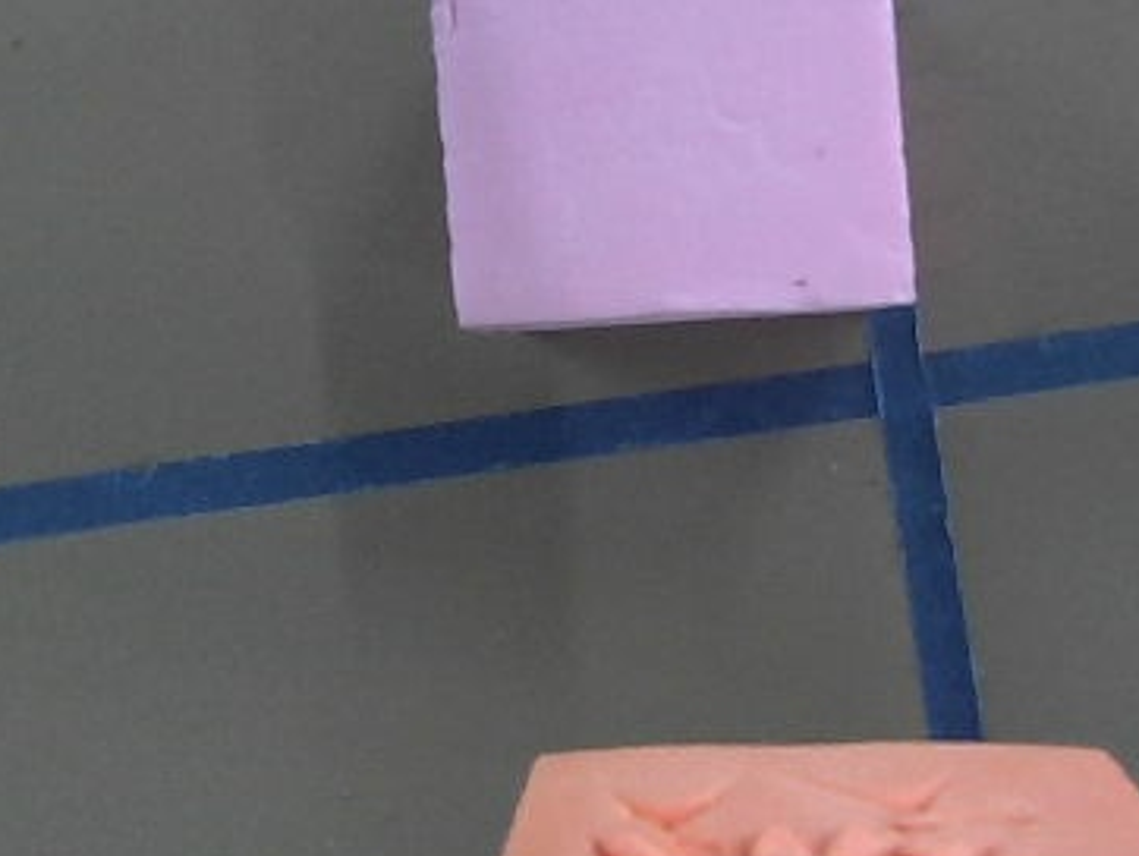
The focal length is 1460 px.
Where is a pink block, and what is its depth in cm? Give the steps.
Pixel: (662, 45)
Edge pixels: (442, 115), (893, 81)
Size in pixels = sqrt((893 - 442)^2 + (115 - 81)^2) = 452 px
Real size ≈ 6.2 cm
Distance from the camera = focal length * real size / size in pixels = 1460 * 6.2 / 452 = 20.0 cm
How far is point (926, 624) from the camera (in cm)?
25.9
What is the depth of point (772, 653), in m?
0.259
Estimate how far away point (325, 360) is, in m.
0.257
